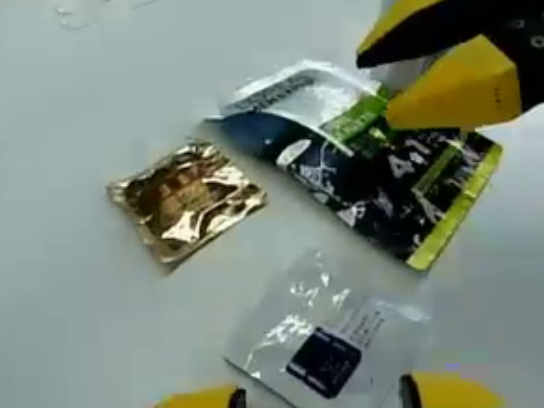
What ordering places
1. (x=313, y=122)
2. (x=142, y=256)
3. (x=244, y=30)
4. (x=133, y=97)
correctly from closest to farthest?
(x=142, y=256) → (x=313, y=122) → (x=133, y=97) → (x=244, y=30)

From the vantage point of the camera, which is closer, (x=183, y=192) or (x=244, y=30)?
(x=183, y=192)

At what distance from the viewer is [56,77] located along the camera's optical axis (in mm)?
284

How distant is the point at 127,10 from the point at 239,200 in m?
0.309

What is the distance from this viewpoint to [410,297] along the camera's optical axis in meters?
0.160

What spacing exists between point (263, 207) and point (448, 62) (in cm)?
11.0

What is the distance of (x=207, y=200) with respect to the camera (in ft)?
0.639

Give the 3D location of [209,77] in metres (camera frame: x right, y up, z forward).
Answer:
(-0.046, 0.090, 0.272)

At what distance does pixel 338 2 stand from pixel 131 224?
0.331 m

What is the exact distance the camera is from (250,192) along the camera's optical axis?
19.8 centimetres

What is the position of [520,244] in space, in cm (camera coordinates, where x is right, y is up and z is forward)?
(12.9, -2.2, 17.6)

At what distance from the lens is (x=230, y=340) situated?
14.9 cm

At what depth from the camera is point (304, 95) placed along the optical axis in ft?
0.813

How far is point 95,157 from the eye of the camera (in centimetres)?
21.8

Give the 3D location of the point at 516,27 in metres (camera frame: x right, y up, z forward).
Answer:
(0.080, 0.060, 0.104)

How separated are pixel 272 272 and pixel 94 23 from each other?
346 mm

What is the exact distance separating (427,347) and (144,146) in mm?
184

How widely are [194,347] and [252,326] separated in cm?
2.5

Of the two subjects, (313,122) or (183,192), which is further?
(313,122)

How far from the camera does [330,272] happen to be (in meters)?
0.168

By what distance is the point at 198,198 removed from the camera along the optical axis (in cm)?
19.5

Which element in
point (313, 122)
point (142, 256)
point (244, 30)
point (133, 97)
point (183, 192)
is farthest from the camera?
point (244, 30)

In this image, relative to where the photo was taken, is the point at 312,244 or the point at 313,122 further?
the point at 313,122
